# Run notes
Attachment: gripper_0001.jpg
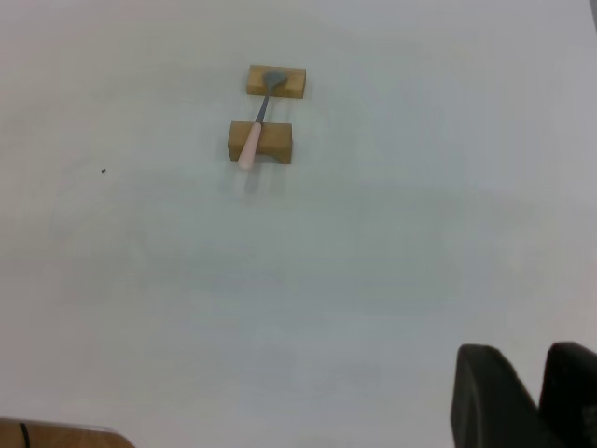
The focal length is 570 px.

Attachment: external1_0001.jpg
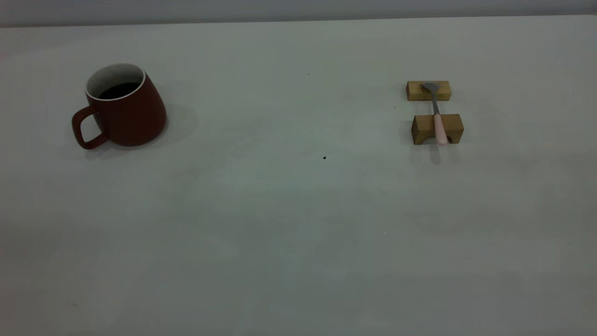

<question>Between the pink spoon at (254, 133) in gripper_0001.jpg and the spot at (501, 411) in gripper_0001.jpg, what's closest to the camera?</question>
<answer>spot at (501, 411) in gripper_0001.jpg</answer>
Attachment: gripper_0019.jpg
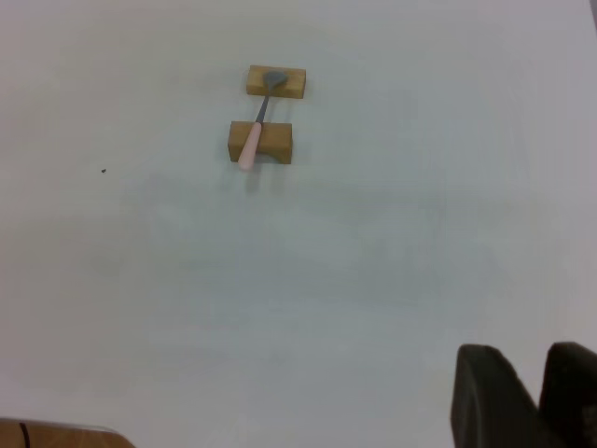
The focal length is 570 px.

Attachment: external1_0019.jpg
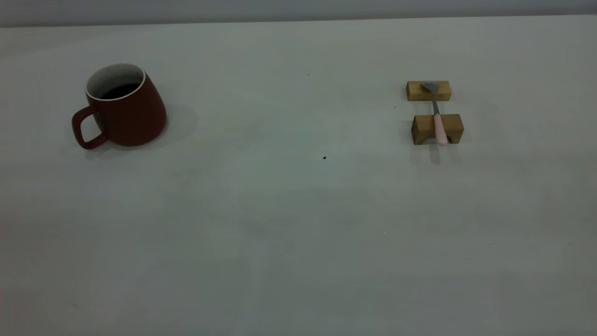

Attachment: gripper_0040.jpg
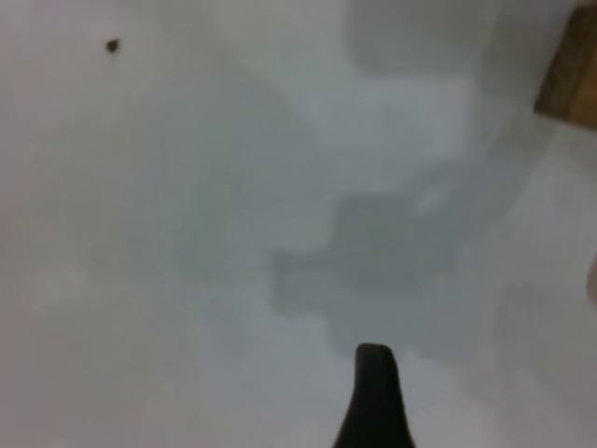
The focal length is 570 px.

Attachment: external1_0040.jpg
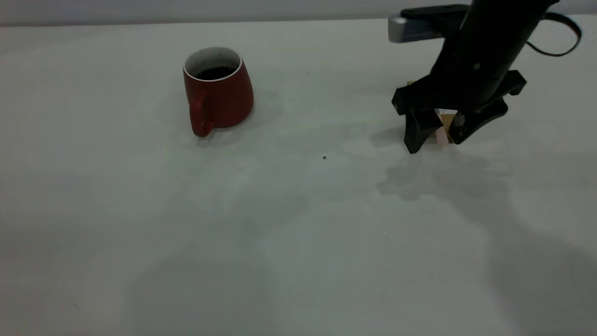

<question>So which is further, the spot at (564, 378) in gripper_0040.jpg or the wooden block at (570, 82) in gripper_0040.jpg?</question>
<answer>spot at (564, 378) in gripper_0040.jpg</answer>
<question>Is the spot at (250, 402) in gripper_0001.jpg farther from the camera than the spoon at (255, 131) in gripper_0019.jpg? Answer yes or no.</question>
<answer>No.</answer>
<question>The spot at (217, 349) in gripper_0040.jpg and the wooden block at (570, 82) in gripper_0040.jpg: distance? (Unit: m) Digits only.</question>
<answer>0.135</answer>
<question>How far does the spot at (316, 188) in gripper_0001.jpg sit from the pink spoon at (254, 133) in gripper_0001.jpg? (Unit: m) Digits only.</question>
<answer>0.078</answer>
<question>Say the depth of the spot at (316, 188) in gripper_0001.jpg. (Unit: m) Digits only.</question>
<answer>0.539</answer>
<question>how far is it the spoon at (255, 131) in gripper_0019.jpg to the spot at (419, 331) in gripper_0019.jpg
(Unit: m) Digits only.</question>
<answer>0.234</answer>
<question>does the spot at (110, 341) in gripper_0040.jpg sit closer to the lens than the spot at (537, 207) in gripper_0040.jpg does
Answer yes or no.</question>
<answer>No.</answer>
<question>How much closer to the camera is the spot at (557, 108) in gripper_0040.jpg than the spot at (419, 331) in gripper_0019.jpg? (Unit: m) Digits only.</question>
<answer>0.315</answer>
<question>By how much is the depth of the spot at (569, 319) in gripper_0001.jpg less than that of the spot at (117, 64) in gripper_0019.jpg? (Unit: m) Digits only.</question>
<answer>0.147</answer>
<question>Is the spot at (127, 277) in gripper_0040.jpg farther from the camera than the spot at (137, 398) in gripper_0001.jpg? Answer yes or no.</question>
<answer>No.</answer>
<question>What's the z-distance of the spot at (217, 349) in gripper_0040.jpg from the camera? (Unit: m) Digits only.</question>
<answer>0.196</answer>
